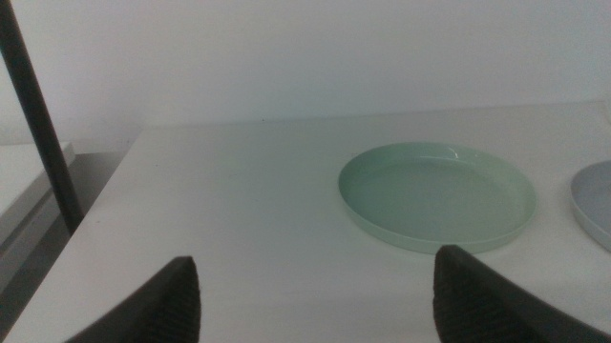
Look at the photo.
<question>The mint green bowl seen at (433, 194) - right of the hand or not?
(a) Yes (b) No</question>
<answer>(a)</answer>
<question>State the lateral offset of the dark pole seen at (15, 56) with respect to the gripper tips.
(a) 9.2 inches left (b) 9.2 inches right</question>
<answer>(a)</answer>
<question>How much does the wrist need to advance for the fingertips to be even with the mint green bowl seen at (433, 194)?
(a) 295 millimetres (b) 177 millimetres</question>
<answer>(a)</answer>
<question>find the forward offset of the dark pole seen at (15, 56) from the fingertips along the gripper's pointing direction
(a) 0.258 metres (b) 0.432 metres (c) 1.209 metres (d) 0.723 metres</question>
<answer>(a)</answer>
